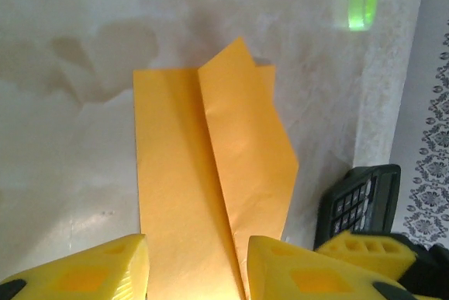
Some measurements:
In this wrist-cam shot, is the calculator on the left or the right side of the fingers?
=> right
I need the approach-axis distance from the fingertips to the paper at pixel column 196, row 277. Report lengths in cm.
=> 4.4 centimetres
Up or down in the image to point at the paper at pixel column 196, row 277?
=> down
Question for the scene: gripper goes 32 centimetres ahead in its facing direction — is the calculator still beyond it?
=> no
